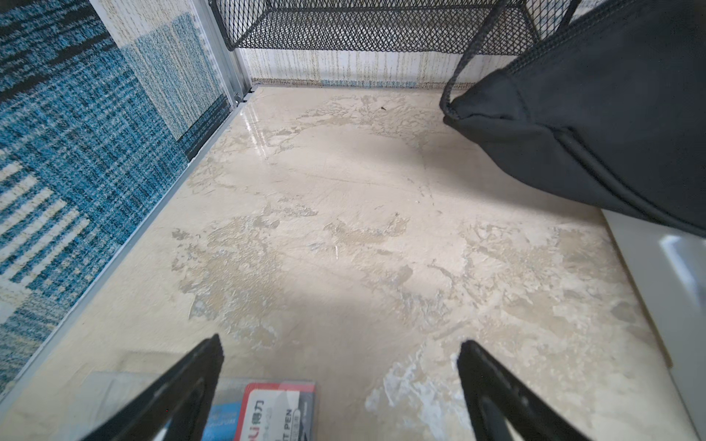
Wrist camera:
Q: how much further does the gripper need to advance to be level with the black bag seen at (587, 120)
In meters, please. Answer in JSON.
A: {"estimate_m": 0.052}
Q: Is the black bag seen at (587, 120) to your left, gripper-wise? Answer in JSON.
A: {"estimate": false}
